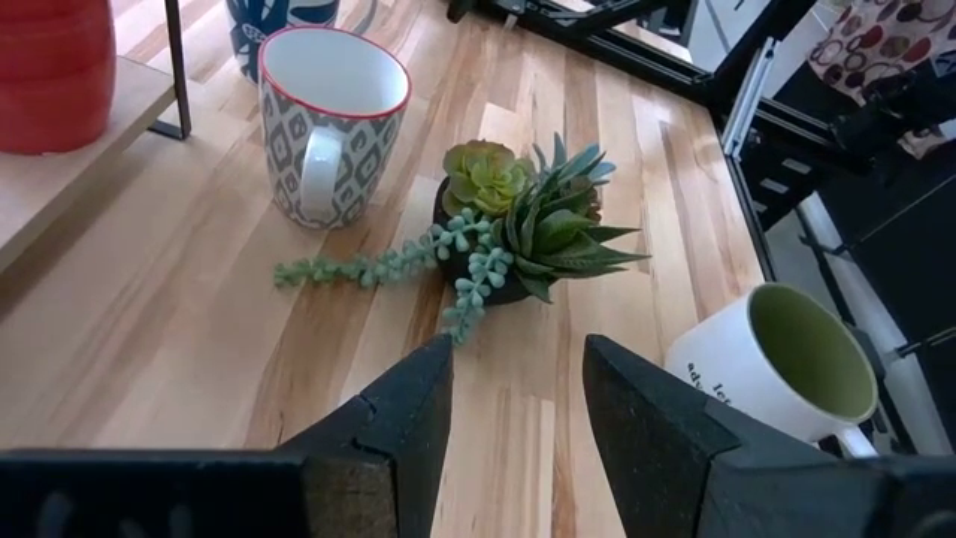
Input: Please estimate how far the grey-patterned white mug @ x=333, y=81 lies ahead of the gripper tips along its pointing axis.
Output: About 9.3 inches, forward only.
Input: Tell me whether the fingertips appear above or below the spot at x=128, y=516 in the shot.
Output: In the shot, the fingertips are above the spot at x=128, y=516.
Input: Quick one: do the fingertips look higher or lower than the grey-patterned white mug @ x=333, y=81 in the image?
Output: In the image, the fingertips appear lower than the grey-patterned white mug @ x=333, y=81.
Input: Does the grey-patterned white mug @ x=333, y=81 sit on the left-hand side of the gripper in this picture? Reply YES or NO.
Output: YES
